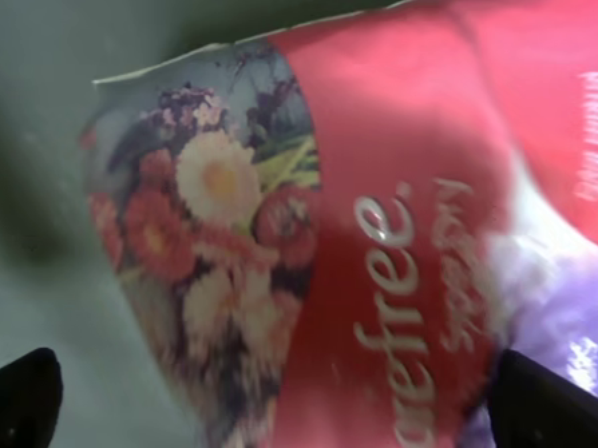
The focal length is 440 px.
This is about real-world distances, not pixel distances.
the point at 60,46 distance from the point at 427,431 ... 12.3 centimeters
the point at 407,361-the point at 60,46 closer to camera ... the point at 407,361
the point at 570,205 depth (from camera) ... 8.3 centimeters
the point at 427,431 z distance from camera ... 8.8 centimeters
the point at 498,364 depth ... 8.9 centimeters
